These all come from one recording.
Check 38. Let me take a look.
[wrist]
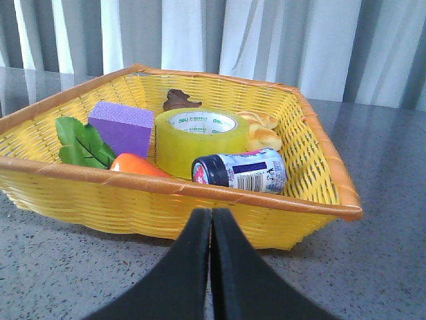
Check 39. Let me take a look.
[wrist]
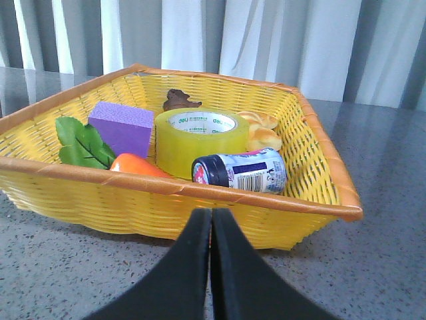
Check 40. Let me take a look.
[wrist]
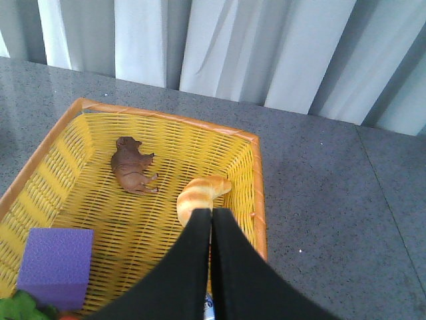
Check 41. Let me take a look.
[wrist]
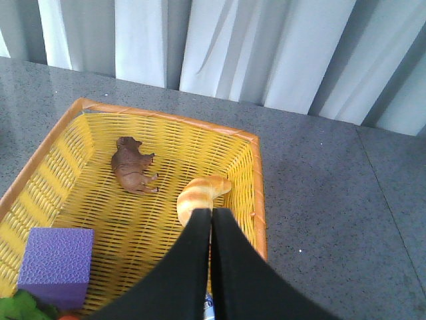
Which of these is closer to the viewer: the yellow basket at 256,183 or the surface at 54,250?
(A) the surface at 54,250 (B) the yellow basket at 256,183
A
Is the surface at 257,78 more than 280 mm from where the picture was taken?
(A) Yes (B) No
A
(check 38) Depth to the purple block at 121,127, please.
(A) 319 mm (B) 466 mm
A
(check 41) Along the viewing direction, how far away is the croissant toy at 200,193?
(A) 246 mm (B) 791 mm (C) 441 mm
C
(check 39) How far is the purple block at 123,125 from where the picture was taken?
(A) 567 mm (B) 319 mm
B
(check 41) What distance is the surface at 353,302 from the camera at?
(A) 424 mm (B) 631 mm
A
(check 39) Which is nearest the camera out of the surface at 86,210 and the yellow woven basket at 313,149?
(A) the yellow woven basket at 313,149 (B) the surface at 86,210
B
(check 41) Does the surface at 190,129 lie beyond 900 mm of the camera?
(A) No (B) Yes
A
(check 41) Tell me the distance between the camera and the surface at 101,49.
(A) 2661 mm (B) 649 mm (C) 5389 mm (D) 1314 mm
B
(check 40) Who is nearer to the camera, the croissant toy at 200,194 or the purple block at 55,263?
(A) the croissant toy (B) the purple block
B
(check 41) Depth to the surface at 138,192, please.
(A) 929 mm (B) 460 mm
B
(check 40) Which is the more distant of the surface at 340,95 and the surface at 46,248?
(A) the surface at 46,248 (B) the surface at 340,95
B
